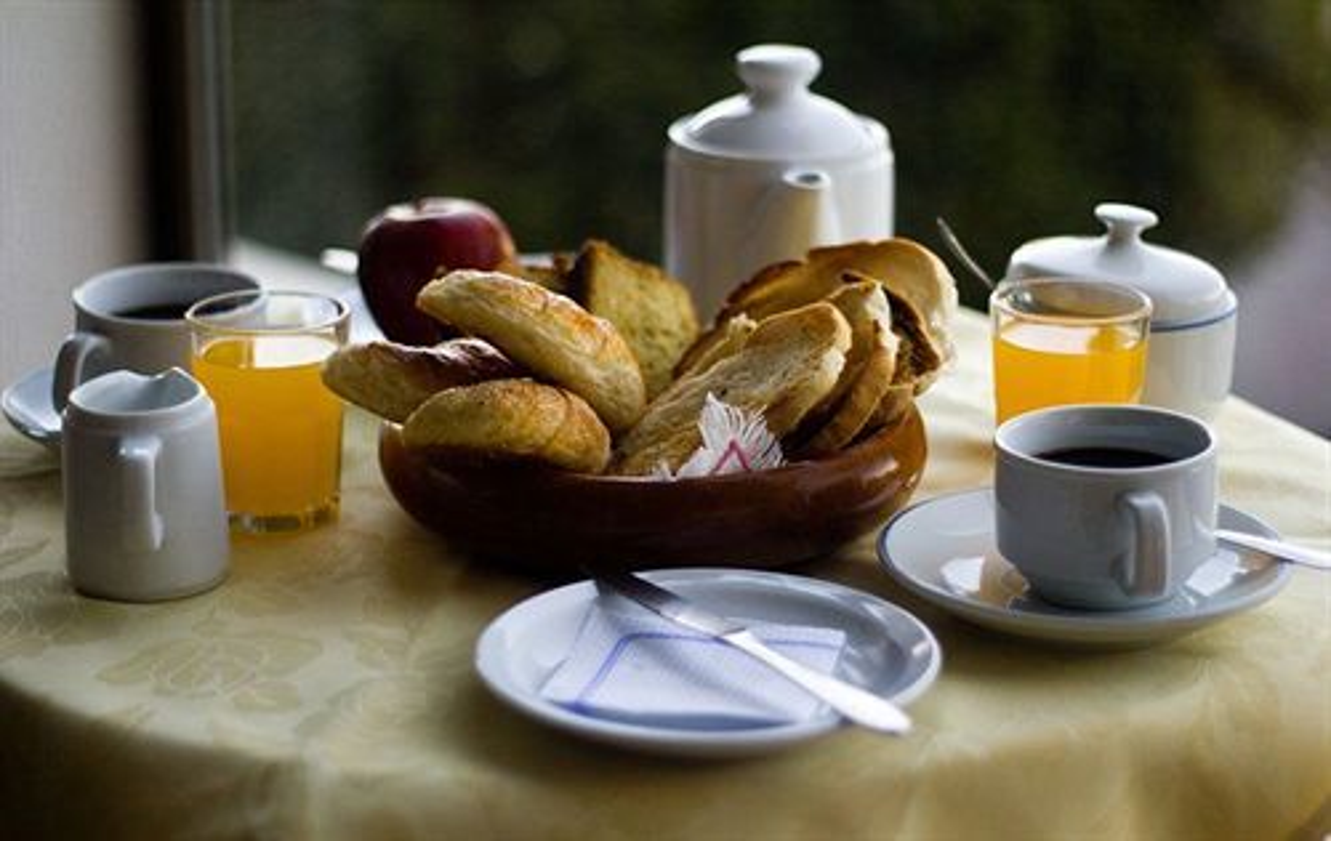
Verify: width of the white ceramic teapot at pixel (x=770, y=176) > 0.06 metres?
Yes.
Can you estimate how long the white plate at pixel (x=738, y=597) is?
0.18 metres.
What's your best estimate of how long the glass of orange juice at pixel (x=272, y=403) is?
0.10 metres.
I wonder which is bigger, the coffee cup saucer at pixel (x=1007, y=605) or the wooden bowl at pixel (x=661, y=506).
The wooden bowl.
